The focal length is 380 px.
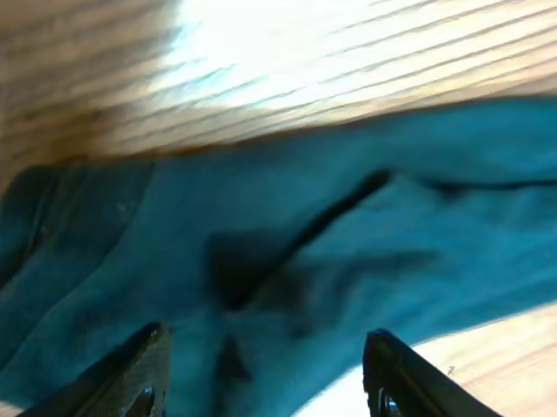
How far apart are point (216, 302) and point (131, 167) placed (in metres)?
0.058

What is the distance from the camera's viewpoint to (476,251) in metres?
0.153

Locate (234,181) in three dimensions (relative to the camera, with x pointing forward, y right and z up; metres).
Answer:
(0.121, -0.014, 0.009)

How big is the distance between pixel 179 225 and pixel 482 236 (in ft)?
0.380

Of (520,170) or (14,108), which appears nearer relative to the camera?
(14,108)

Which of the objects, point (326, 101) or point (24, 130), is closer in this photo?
point (24, 130)

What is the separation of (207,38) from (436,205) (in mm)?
98

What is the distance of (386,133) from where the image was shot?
14.0 cm

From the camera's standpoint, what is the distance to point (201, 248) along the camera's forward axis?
0.126 metres

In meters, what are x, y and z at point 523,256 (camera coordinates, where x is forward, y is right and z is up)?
(0.166, 0.107, -0.021)

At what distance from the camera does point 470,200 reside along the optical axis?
145 mm

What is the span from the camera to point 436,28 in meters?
0.134

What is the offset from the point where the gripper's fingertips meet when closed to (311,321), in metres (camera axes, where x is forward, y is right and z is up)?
(0.042, 0.015, -0.007)

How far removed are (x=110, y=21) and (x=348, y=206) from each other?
9.5cm

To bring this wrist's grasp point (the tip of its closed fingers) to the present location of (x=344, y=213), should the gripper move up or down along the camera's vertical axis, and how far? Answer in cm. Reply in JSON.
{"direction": "up", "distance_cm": 3.2}

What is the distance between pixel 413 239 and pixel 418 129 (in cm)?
4.2

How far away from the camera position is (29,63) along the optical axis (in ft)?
0.343

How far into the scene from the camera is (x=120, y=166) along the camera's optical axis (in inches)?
4.36

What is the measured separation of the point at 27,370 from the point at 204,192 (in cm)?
7.9

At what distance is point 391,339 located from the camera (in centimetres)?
8.3

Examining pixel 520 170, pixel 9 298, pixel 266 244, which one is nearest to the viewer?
pixel 9 298

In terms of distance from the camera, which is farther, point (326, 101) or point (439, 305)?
point (439, 305)

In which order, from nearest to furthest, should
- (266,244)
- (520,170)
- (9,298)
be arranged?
(9,298) < (266,244) < (520,170)

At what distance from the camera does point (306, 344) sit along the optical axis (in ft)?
0.455

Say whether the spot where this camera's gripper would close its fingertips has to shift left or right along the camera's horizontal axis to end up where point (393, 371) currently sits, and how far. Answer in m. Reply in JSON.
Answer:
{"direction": "right", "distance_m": 0.026}

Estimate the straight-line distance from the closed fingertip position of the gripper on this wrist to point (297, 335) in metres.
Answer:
0.045

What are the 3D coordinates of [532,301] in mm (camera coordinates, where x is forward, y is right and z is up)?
(223, 149, -55)
